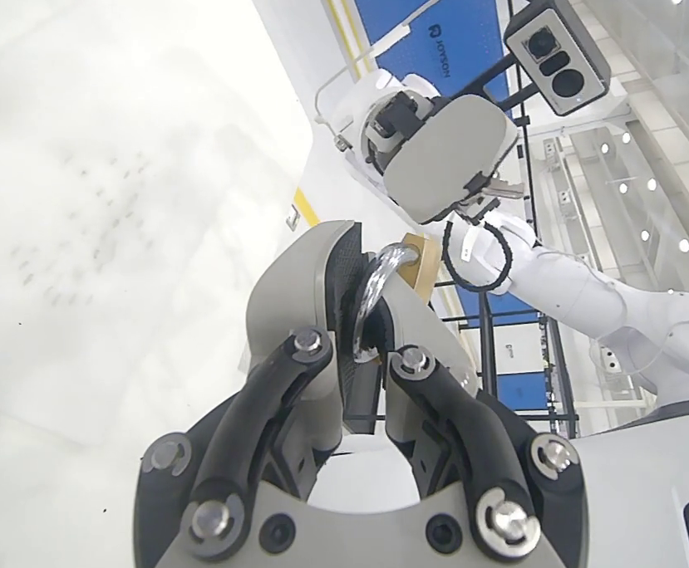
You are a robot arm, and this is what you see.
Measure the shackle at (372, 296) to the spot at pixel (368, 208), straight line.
2.83 meters.
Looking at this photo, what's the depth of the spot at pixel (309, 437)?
0.10 meters.
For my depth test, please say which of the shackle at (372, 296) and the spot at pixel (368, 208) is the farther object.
The spot at pixel (368, 208).
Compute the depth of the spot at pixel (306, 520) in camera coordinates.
0.06 meters.
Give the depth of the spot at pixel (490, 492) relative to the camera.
0.06 meters.
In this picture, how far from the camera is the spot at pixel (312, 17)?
2.42 meters.
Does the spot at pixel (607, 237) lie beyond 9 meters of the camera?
No.
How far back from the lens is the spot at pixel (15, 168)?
0.25 meters.
